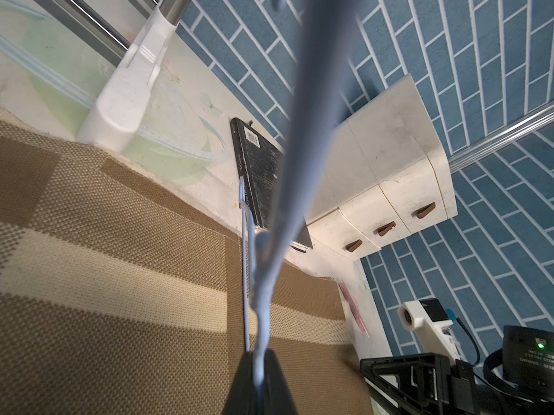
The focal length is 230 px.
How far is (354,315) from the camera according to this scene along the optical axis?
1.584 feet

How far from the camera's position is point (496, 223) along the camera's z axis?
0.633m

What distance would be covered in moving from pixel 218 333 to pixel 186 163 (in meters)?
0.184

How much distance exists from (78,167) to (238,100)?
412 millimetres

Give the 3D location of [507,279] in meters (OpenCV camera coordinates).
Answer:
(0.525, 0.156, 0.570)

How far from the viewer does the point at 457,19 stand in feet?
1.652

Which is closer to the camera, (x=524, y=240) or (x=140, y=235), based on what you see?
(x=140, y=235)

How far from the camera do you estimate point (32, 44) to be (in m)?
0.185

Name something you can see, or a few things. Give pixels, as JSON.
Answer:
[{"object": "thin light-blue wire hanger", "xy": [307, 144]}]

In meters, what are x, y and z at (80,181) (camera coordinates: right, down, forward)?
(-0.127, -0.016, 0.142)

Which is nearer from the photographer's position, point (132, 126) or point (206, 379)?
point (206, 379)

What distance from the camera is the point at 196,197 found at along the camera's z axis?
259 millimetres

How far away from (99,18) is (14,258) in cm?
22.5

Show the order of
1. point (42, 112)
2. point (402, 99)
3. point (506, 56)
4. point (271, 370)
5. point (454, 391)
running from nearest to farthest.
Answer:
point (271, 370), point (42, 112), point (454, 391), point (402, 99), point (506, 56)

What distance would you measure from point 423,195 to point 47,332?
20.48 inches

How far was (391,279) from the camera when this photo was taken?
720 millimetres

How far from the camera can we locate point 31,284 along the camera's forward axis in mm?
101

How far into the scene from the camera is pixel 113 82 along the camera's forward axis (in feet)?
0.604
